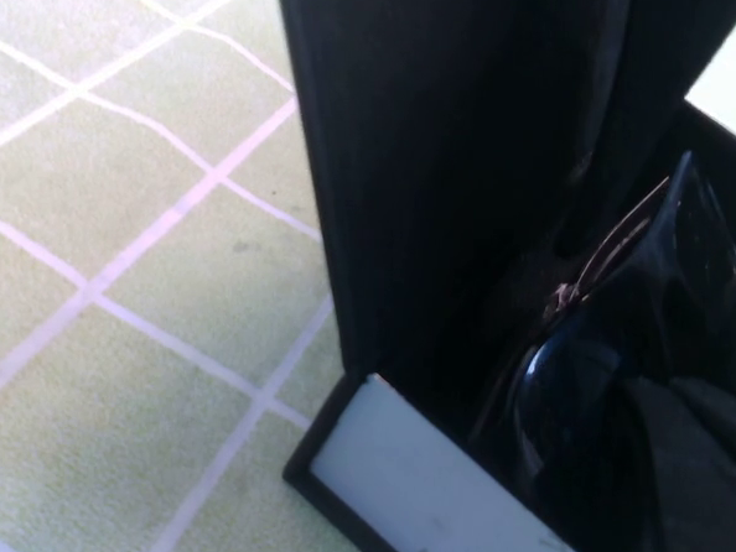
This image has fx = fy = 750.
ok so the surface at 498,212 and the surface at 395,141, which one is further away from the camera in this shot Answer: the surface at 498,212
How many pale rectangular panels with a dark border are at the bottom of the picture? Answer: There is one pale panel with a dark border at the bottom.
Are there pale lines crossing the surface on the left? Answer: Yes, there are.
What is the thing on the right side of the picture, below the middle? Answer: It looks like something dark, smooth and glossy with a curved, shiny surface.
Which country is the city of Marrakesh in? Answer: Marrakesh is in Morocco.
